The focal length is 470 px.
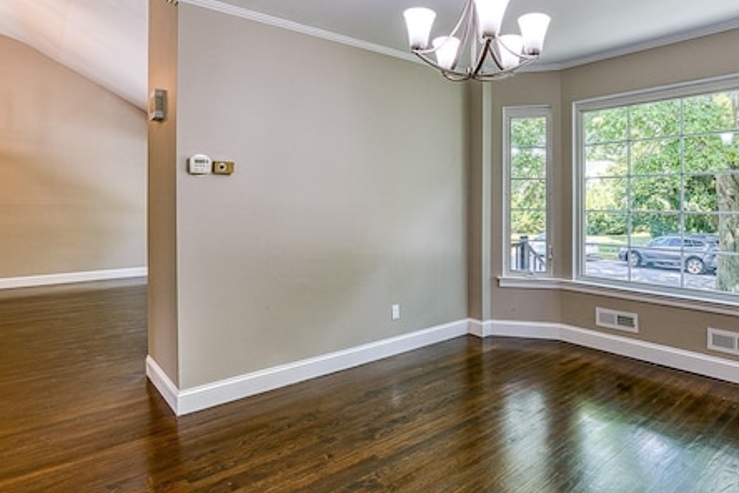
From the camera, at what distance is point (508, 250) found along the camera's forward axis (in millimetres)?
4525

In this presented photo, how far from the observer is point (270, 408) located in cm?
325

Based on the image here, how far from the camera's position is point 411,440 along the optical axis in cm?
274

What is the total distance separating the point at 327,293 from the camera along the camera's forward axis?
377 cm

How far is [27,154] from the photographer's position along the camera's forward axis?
289 inches

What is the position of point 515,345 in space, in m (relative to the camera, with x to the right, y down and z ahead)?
(1.35, 0.90, 4.29)

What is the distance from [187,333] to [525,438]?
215 cm

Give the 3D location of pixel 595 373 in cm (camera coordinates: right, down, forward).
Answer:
(175, 98, 356)

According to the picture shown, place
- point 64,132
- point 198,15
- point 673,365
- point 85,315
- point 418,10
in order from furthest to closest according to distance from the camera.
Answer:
point 64,132 → point 85,315 → point 673,365 → point 198,15 → point 418,10

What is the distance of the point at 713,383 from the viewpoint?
3272mm

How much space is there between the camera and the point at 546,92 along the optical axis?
4.22 meters

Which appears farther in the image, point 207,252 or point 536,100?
point 536,100

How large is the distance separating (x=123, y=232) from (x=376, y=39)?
20.6ft

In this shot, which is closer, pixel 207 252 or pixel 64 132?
pixel 207 252

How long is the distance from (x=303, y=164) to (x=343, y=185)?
38 centimetres

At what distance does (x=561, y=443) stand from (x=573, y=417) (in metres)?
0.36

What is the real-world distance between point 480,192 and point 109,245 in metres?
6.40

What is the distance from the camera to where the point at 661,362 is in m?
3.66

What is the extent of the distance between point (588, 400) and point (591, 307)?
1.27 meters

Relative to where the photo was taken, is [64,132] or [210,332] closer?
[210,332]

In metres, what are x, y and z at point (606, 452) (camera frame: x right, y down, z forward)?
(1.27, 1.09, 2.48)

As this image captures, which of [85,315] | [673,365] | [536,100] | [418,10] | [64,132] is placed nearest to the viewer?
[418,10]

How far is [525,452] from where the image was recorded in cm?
253
